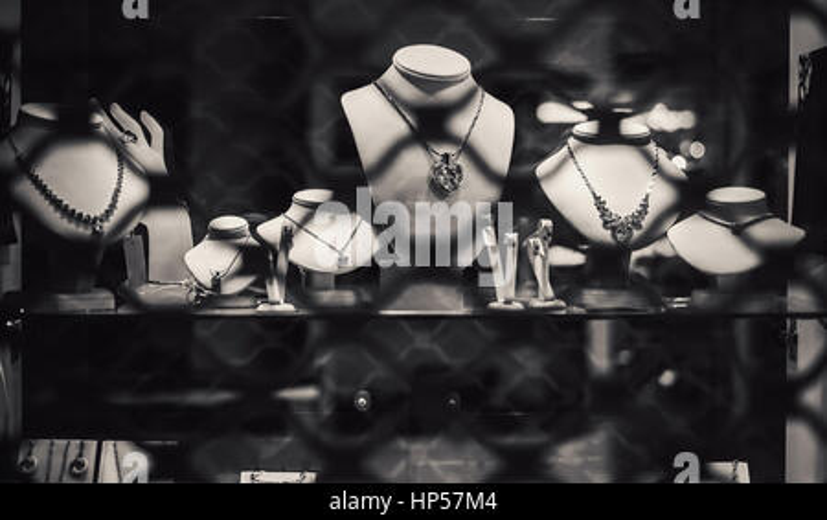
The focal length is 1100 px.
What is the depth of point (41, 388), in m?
1.522
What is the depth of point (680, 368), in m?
1.524
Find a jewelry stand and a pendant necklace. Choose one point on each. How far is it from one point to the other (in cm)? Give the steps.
Jewelry stand: pixel (429, 157), depth: about 142.4 cm
Pendant necklace: pixel (63, 203), depth: about 140.0 cm
Gap in the image plane: about 46.8 cm
Depth gap = 142.4 - 140.0 = 2.4 cm
Straight-line distance = sqrt(gap in the image plane^2 + depth gap^2) = sqrt(46.8^2 + 2.4^2) = 46.9 cm
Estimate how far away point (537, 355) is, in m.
1.524
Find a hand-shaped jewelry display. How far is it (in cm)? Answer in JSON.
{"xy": [543, 265], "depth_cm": 143.0}
